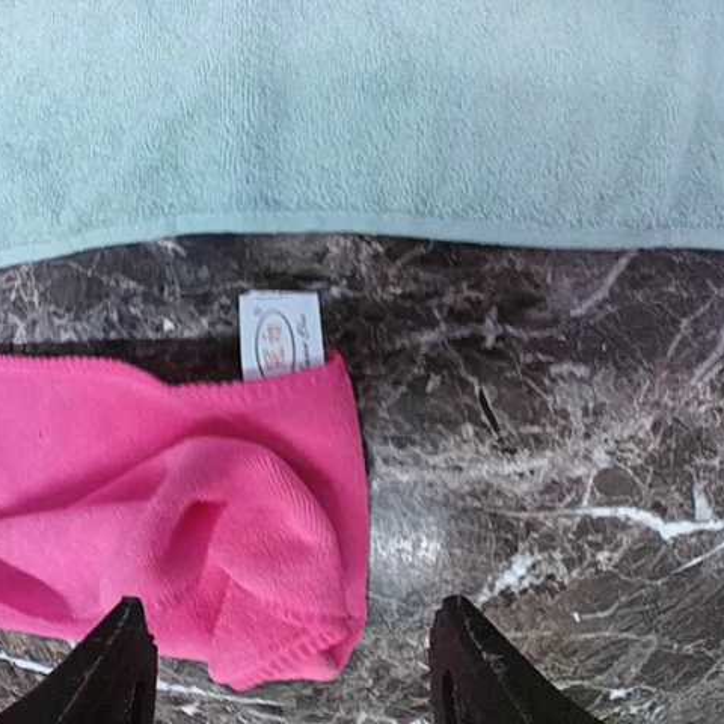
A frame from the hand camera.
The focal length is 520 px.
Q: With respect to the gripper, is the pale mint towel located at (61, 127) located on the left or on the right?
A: Left.
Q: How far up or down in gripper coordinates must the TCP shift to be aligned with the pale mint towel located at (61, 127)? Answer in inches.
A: For the arm to point straight at the pale mint towel located at (61, 127), its up/down shift in the tool frame is 3.7 in up.
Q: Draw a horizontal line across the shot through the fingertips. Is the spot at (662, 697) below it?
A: Yes.
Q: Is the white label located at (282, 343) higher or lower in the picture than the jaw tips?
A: In the picture, the white label located at (282, 343) appears higher than the jaw tips.
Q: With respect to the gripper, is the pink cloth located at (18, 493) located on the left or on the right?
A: Left.
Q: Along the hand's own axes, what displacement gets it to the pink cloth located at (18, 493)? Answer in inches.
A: Measured from the fingertips in the gripper frame, the pink cloth located at (18, 493) lies 4.8 in to the left, 2.1 in down and 3.7 in forward.
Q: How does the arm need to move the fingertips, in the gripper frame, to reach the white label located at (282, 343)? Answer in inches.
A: You'd move 0.1 in to the left, 1.0 in up and 3.2 in forward.
